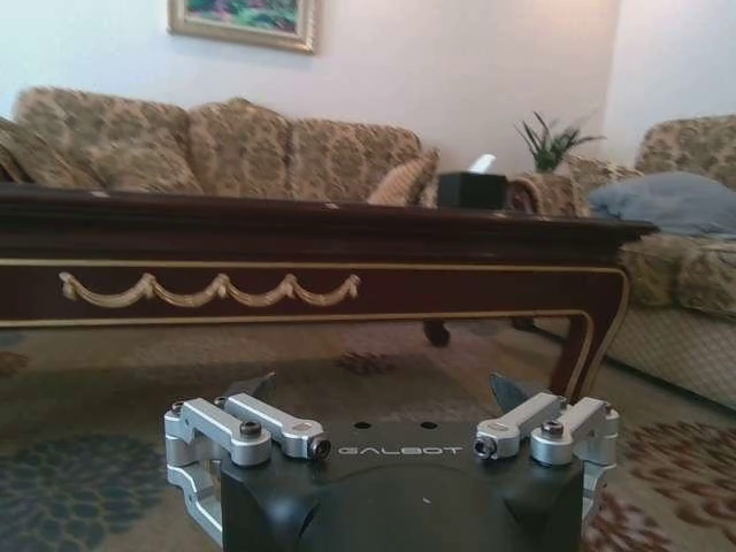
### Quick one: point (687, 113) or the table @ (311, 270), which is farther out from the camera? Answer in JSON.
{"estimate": "point (687, 113)"}

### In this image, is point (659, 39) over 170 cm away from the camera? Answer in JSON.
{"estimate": true}

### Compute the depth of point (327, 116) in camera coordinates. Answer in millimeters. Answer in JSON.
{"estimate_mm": 2798}

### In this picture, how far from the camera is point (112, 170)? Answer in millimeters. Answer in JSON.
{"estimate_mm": 2001}

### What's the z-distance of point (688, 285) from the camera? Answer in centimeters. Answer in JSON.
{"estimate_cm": 123.0}

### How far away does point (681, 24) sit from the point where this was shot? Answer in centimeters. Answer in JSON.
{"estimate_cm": 281.9}

